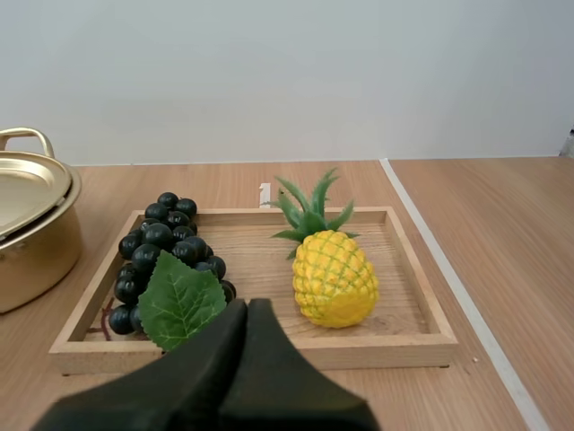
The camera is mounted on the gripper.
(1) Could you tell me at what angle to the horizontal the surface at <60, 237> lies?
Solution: About 79 deg
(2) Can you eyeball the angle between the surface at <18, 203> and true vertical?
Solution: About 83 deg
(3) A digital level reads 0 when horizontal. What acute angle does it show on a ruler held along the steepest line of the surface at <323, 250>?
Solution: About 14 deg
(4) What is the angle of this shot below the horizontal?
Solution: About 35 deg
